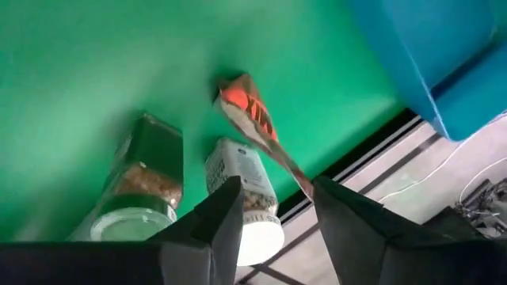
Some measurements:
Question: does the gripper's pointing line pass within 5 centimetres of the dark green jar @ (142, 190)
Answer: No

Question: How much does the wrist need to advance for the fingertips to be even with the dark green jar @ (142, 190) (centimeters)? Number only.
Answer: 3.2

